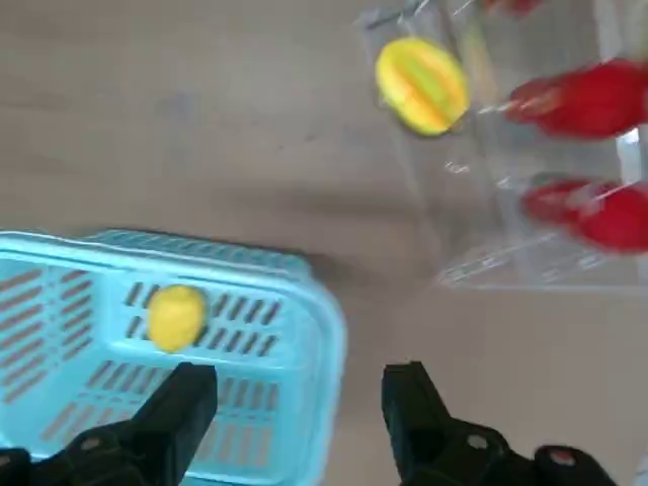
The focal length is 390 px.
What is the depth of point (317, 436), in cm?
34.2
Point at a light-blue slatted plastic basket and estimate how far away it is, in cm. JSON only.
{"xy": [79, 359], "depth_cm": 46.3}
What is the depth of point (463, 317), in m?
0.51
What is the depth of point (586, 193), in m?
0.29
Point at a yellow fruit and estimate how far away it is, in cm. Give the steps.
Location: (419, 76)
Edge pixels: (386, 46), (458, 118)
Span in pixels = √((458 − 386)² + (118 − 46)²) = 102 px
Actual span ≈ 10.1 cm
Distance = focal length × actual span / span in pixels = 390 × 10.1 / 102 = 38.6 cm
